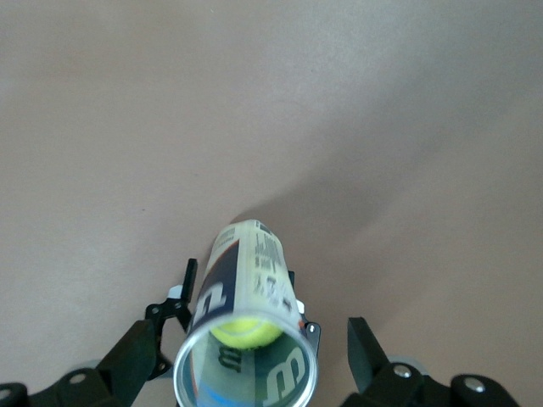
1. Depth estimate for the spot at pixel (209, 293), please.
about 22.4 centimetres
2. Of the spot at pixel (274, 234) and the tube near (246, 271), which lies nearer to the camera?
the tube near (246, 271)
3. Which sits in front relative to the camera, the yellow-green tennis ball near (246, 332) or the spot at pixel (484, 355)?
the yellow-green tennis ball near (246, 332)
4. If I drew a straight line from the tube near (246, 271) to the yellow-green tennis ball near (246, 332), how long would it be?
about 5.1 centimetres
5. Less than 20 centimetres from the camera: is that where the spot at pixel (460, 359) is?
no
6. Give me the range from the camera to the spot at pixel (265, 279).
about 23.2 centimetres
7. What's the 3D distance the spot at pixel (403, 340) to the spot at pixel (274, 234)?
about 20.8 centimetres
